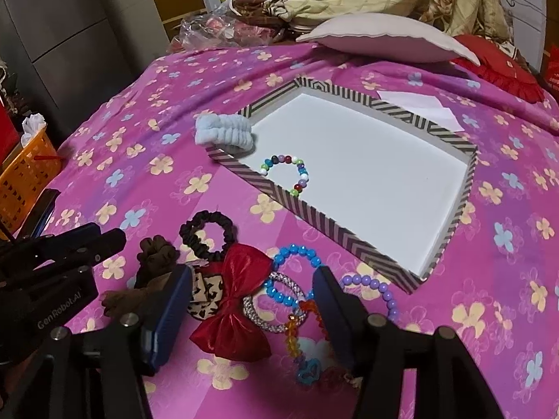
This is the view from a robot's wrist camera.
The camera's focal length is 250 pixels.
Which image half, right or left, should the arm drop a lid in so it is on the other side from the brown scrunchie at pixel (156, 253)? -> right
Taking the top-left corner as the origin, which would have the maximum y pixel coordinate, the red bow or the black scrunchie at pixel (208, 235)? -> the red bow
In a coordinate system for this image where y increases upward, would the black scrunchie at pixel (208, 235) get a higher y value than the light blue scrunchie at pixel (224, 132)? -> no
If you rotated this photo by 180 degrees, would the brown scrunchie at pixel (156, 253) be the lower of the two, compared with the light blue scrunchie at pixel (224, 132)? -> no
